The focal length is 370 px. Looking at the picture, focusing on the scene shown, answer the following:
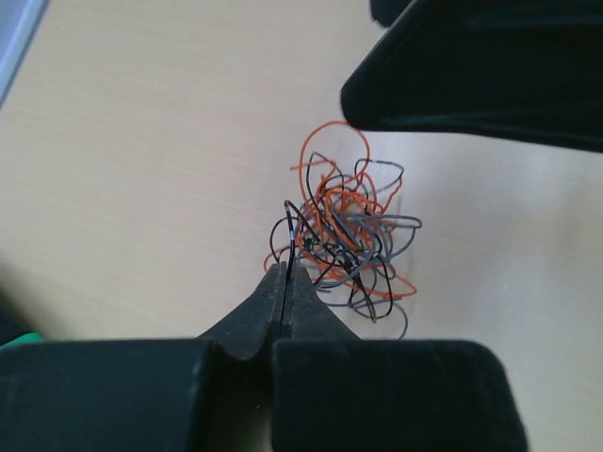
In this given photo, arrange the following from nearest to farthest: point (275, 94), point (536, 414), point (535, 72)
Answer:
point (535, 72), point (536, 414), point (275, 94)

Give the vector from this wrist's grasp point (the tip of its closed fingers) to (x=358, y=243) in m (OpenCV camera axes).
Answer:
(0.048, -0.007, 0.136)

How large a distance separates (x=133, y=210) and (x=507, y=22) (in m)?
0.335

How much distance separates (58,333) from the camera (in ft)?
1.091

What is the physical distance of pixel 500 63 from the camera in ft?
0.256

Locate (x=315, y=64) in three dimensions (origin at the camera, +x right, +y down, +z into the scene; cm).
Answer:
(1.0, -15.1, 33.2)

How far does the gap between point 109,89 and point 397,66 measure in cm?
37.8

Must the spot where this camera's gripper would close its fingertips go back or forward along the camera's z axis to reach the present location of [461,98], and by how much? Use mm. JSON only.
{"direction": "back", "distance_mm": 64}

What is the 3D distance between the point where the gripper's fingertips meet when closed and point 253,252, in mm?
165

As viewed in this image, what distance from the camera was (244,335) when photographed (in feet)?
0.260

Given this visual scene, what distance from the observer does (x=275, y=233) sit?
0.310 meters

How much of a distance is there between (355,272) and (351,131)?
12.0 centimetres

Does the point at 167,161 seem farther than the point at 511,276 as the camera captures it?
Yes

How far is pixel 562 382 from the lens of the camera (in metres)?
0.249

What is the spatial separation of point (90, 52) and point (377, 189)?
1.107 ft

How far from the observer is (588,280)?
0.257m

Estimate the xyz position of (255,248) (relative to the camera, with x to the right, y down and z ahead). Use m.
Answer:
(-0.041, 0.014, 0.311)

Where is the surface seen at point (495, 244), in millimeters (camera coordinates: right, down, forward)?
(143, 10, 274)

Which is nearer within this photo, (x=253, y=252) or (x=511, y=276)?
(x=511, y=276)

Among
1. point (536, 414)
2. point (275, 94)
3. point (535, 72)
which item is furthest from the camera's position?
point (275, 94)

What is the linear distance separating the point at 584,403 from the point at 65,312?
419mm

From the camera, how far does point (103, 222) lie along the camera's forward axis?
0.345m

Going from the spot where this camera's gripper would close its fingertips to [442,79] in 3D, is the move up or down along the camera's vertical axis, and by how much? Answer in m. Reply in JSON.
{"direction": "up", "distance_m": 0.051}

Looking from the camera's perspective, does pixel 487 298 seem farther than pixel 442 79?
Yes

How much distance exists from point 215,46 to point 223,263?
21.2 cm

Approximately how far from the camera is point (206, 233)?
1.057 feet

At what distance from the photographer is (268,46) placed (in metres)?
0.345
